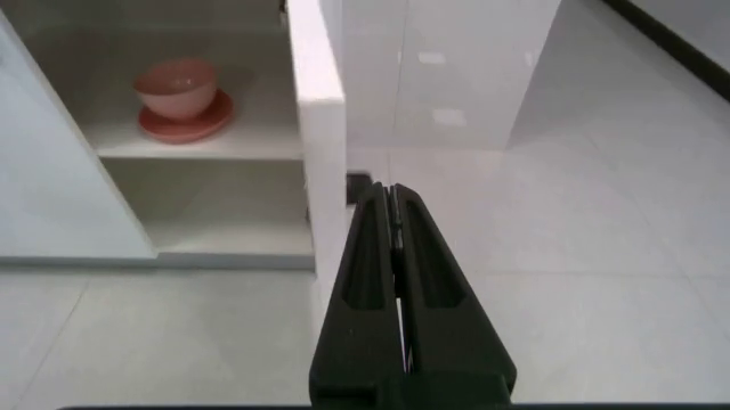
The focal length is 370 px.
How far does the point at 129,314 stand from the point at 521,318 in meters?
0.953

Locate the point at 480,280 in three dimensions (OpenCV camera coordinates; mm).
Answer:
(306, 196, 992)

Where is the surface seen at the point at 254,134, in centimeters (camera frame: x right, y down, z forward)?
(-20.8, -13.6, 70.2)

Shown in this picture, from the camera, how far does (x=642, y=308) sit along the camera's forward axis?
97.1 centimetres

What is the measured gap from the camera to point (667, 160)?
4.621 ft

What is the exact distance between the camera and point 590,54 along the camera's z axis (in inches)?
79.38

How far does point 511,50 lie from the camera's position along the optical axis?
1233mm

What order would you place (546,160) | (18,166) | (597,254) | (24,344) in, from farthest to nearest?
(546,160) > (597,254) > (24,344) > (18,166)

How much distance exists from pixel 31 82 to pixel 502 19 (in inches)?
46.12

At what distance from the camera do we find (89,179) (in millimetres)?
668

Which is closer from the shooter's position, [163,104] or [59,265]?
[163,104]

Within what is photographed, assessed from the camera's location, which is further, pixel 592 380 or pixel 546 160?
pixel 546 160

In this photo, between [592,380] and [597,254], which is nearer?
[592,380]

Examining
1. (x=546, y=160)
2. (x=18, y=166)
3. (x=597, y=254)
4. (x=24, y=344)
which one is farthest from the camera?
(x=546, y=160)

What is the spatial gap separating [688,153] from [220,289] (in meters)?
1.743

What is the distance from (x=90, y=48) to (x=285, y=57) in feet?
1.542

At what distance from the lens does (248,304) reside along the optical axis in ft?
2.978

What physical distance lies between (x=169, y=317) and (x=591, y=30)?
2639mm

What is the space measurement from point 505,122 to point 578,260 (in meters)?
0.612

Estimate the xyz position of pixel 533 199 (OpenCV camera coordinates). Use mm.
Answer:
(548, -23, 1220)

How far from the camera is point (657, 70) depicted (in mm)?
1922

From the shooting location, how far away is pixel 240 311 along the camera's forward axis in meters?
0.897

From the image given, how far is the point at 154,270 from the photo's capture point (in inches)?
37.73
